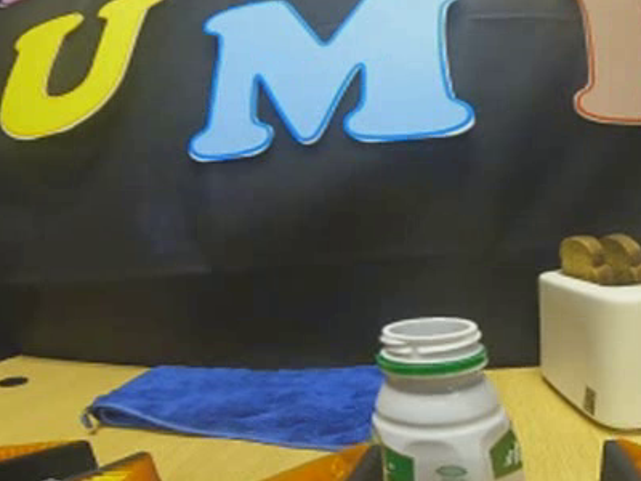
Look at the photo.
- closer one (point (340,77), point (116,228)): point (340,77)
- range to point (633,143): 48.0 cm
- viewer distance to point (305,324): 59.5 cm
